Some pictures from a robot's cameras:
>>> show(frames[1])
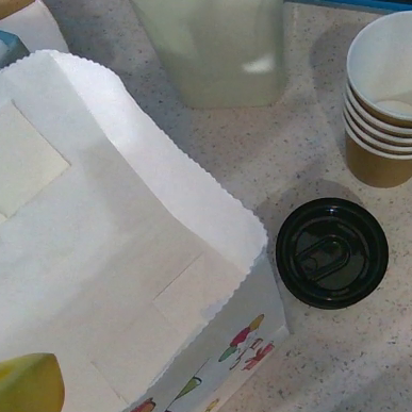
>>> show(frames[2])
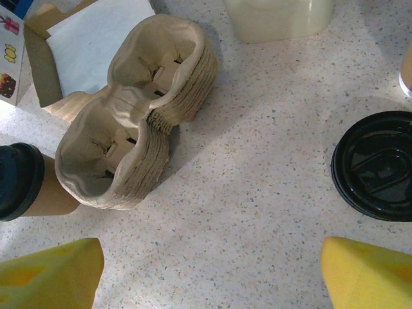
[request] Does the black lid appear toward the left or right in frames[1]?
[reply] Right.
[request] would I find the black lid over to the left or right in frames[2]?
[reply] Left.
